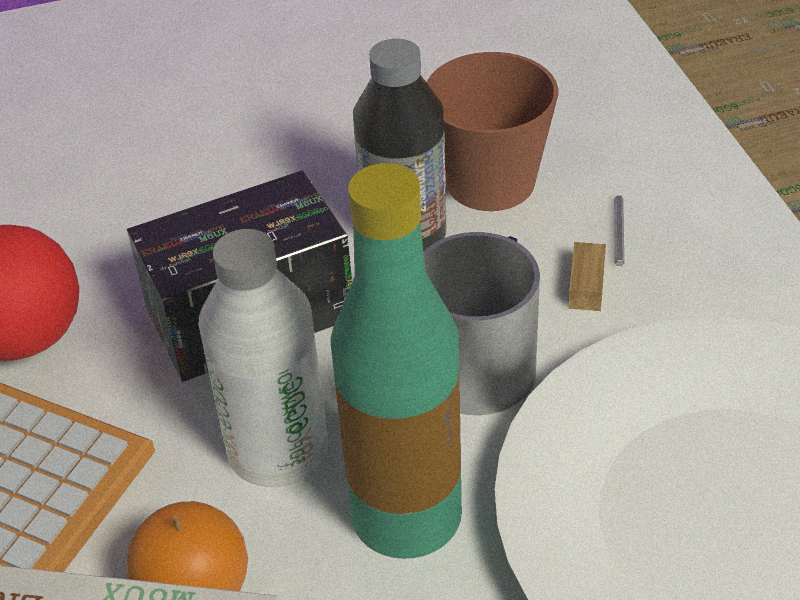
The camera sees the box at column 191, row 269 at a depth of 0.770 m.
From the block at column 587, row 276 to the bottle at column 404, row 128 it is 0.145 m.
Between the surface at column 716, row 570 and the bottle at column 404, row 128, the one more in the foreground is the surface at column 716, row 570.
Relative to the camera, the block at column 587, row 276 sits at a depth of 0.829 m.
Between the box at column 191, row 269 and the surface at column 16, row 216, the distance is 0.207 m.
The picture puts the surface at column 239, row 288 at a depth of 0.657 m.
